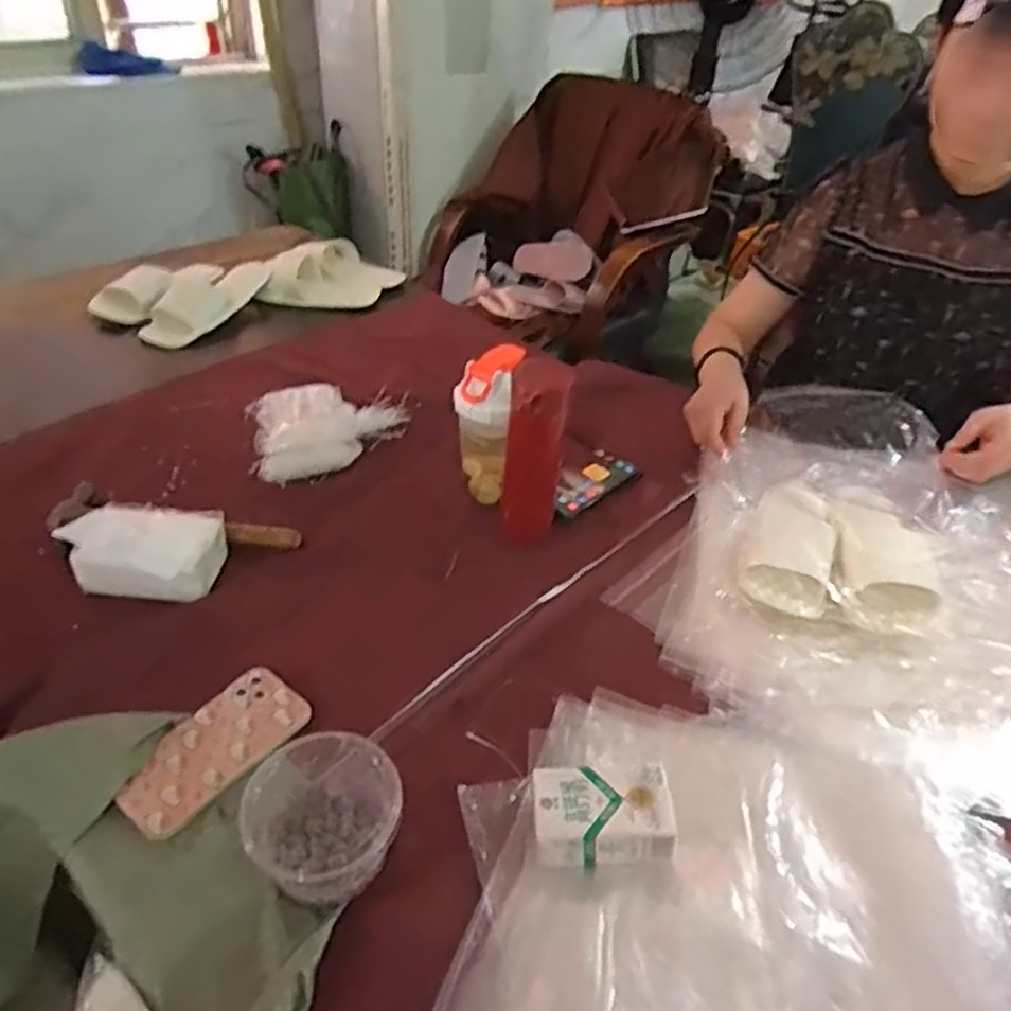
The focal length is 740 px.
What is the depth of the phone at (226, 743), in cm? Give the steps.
Opposite edges: (127, 818), (287, 684)
Physical span parallel to the image plane ≈ 18.7 cm
Apparent span = √((287 - 127)² + (818 - 684)²) = 209 px
Distance from the camera = focal length × physical span / apparent span = 740 × 18.7 / 209 = 66.2 cm
